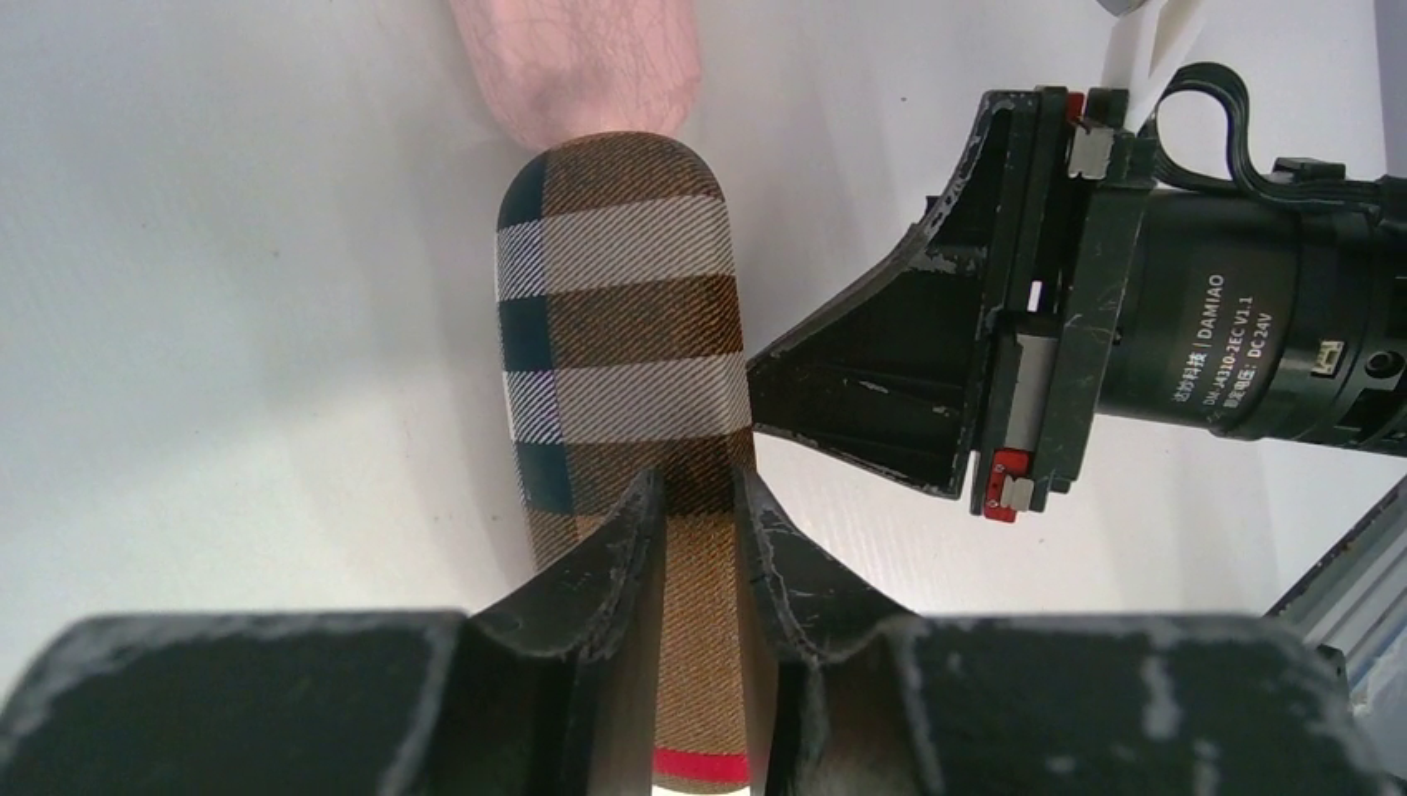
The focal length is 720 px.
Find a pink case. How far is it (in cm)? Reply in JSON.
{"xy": [583, 62], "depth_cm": 17.2}
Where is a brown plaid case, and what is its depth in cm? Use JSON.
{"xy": [618, 286], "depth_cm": 14.3}
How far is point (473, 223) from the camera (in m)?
0.20
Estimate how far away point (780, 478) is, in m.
0.25
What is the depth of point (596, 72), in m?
0.17
